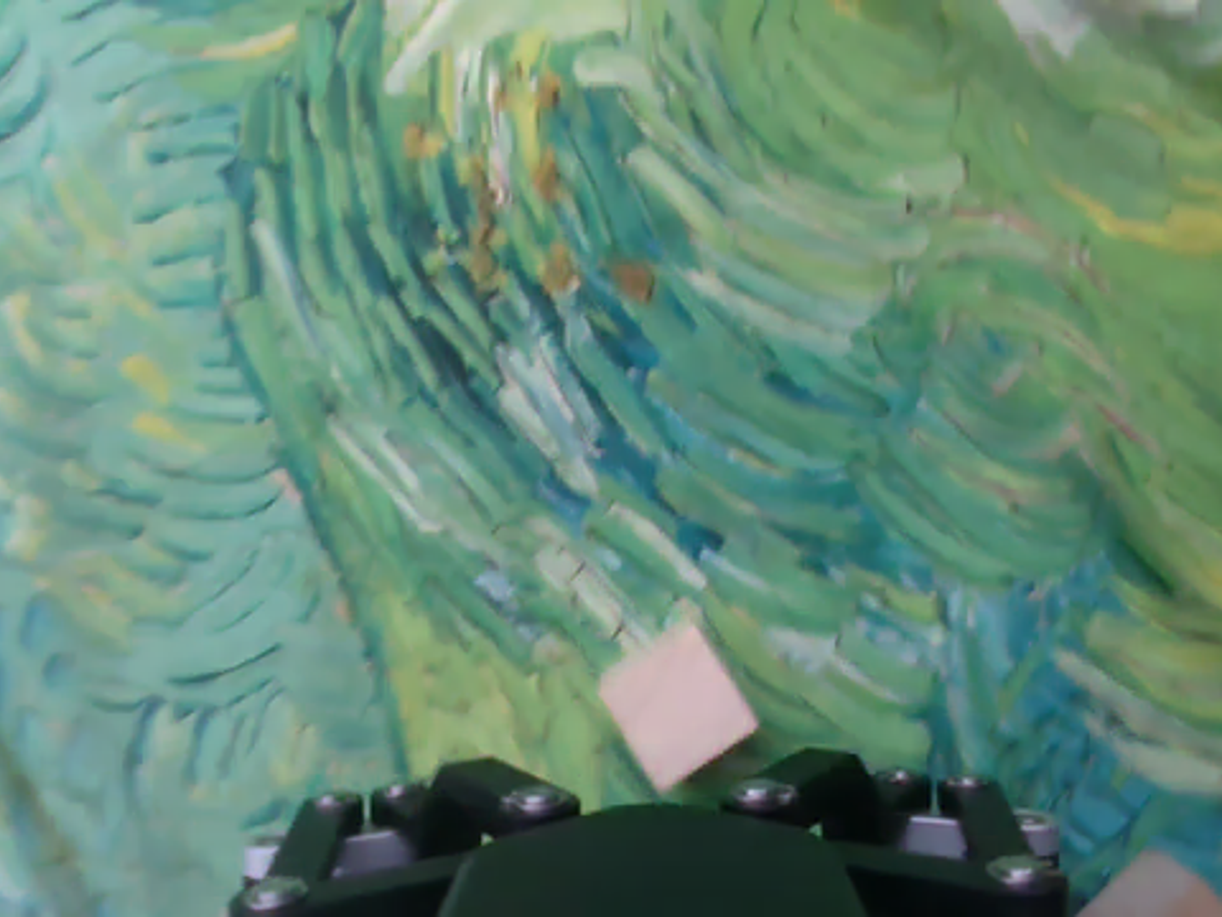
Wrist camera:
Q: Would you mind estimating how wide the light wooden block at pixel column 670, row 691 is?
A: Around 3.0 cm
